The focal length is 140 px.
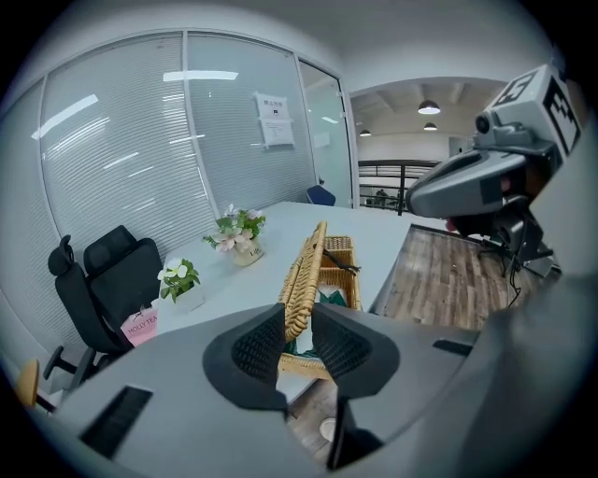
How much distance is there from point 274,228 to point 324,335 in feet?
2.239

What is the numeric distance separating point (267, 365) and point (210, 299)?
377 millimetres

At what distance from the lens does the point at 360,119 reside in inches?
107.41

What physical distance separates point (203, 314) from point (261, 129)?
1.287 m

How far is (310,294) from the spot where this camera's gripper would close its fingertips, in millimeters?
8

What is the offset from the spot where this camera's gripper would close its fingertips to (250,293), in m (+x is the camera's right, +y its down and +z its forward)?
(-0.138, 0.104, 0.252)

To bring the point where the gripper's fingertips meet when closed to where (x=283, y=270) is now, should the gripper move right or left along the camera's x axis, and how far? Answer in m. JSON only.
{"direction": "left", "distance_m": 0.053}

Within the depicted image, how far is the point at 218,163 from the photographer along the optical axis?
850 millimetres

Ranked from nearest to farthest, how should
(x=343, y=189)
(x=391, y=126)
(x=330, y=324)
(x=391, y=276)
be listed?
(x=330, y=324), (x=391, y=276), (x=343, y=189), (x=391, y=126)

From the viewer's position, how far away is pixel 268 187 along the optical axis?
116.7 cm

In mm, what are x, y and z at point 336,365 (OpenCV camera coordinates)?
(27, 91, 77)

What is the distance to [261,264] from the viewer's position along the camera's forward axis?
1.559 ft

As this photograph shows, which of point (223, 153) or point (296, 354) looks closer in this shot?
point (296, 354)

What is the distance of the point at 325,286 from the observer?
29.6 centimetres

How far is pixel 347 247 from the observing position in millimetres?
370

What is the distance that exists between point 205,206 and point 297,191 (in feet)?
2.865

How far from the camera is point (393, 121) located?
2.336m

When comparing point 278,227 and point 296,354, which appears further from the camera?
point 278,227

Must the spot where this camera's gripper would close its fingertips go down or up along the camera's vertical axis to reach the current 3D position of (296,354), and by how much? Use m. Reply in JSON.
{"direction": "down", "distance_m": 0.094}

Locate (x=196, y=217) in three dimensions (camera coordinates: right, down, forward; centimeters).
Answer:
(-68.3, -13.2, 82.9)

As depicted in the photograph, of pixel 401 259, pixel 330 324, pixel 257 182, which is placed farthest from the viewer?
pixel 401 259

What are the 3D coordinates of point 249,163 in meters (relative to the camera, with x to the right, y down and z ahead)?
(-0.378, -0.573, 1.006)

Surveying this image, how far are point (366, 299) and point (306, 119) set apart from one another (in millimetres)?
1698

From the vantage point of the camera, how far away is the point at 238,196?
101.2 centimetres

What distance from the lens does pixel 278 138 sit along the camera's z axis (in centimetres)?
109.5

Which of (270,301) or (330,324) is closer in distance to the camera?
(330,324)

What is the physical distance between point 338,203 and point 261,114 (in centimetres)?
157.8
